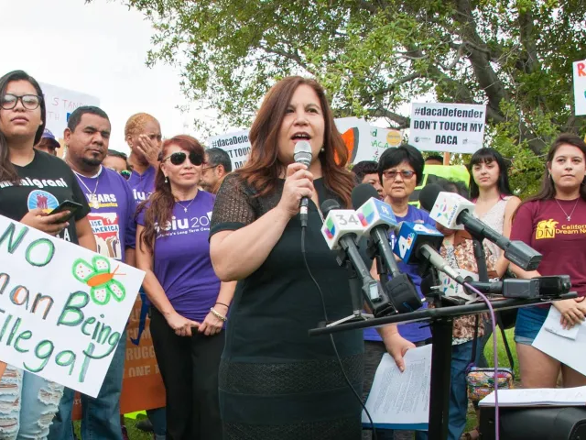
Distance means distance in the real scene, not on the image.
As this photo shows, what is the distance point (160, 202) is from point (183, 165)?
301 millimetres

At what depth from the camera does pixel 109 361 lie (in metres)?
2.78

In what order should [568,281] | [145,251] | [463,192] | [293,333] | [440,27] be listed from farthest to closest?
[440,27] → [463,192] → [145,251] → [293,333] → [568,281]

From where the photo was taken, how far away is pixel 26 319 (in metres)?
2.65

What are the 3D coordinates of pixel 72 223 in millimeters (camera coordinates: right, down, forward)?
(-1199, 17, 3899)

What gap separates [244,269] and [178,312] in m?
2.41

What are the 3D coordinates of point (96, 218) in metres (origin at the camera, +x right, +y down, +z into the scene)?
(-1.30, -0.01, 4.73)

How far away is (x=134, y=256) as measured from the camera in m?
4.96

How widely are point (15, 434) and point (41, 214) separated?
1.08 meters

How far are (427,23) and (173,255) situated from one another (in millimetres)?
9159

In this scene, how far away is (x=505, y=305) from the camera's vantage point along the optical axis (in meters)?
1.94

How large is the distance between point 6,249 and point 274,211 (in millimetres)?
1019

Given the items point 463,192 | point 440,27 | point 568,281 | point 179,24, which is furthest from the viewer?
point 179,24

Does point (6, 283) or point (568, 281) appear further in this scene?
point (6, 283)

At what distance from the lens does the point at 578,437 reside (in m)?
2.67

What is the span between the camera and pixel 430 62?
1200 centimetres

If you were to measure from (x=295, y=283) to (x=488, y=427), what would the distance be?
3.58 ft

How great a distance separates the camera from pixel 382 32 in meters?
10.8

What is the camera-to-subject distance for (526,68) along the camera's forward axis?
13.6 metres

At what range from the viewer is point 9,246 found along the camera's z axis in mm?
2628

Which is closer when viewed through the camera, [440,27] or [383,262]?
[383,262]

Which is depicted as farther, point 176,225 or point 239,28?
point 239,28

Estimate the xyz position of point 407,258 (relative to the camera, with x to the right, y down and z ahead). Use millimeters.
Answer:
(336, 111, 2129)
